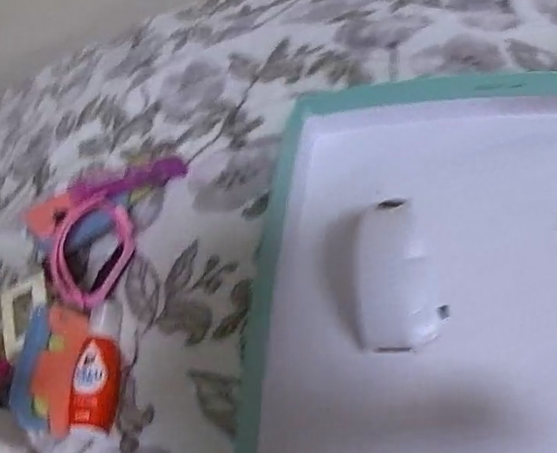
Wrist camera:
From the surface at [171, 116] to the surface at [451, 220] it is 9.7 inches.
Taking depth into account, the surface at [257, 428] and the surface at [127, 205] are 7.6 inches apart.
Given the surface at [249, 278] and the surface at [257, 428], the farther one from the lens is the surface at [249, 278].
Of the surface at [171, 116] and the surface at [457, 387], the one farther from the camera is the surface at [171, 116].
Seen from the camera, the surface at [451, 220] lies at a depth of 9.0 inches.
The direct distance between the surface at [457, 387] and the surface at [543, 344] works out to 1.6 inches.
